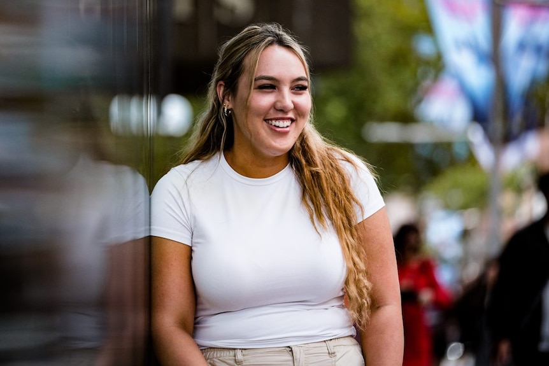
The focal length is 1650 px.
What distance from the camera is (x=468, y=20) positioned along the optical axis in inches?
676

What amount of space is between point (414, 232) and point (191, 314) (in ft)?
32.9

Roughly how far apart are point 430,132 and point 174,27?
3580 cm

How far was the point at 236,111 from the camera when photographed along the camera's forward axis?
5.08m

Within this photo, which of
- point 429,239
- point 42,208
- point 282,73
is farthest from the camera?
point 429,239

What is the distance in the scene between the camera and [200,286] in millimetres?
4645

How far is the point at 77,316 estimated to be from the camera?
2441 mm

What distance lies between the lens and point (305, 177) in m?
4.99

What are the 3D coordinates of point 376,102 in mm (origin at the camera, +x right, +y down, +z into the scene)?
(2839, -2247, 45918)

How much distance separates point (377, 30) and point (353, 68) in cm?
479

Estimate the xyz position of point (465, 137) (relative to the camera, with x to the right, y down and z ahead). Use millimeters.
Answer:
(6449, -1524, 55711)

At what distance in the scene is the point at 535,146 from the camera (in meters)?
25.9

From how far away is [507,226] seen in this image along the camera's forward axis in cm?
3405

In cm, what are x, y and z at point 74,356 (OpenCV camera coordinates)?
(-30, 26, 246)

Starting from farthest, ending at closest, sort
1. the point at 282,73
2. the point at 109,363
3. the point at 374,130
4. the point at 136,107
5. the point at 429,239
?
the point at 374,130, the point at 429,239, the point at 282,73, the point at 136,107, the point at 109,363

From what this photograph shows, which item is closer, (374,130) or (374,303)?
(374,303)

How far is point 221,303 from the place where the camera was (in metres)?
4.63

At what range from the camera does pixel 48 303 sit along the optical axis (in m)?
2.06

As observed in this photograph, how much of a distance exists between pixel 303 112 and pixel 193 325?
710 millimetres

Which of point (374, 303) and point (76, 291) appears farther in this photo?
point (374, 303)

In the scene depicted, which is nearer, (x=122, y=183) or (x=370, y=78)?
(x=122, y=183)

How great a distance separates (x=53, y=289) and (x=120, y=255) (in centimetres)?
128

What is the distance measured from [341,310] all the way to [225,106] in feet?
2.56
